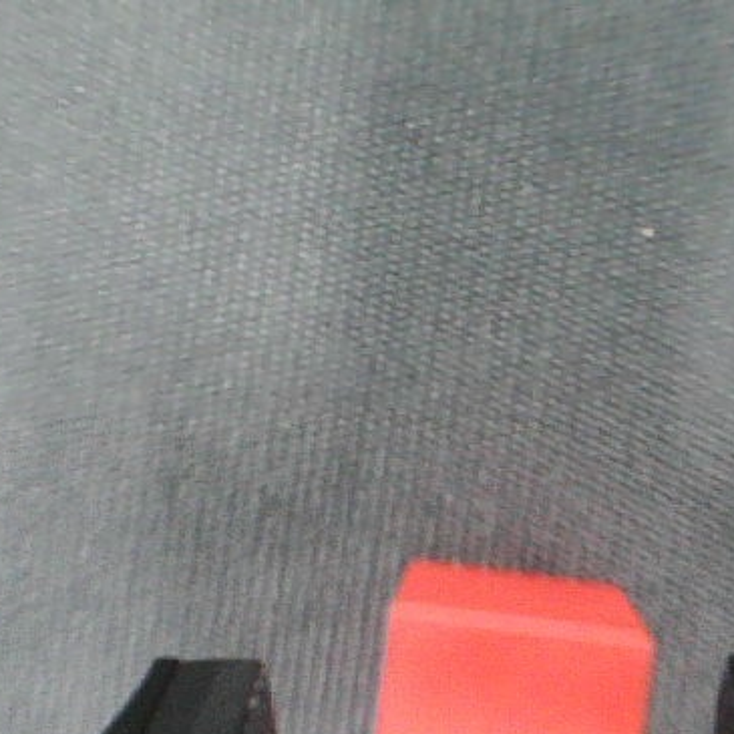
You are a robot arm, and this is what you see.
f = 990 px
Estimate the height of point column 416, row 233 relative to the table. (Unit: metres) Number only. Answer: 0.000
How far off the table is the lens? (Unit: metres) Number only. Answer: 0.161
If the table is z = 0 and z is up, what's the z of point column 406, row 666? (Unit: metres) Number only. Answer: 0.036
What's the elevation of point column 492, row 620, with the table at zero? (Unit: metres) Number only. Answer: 0.035
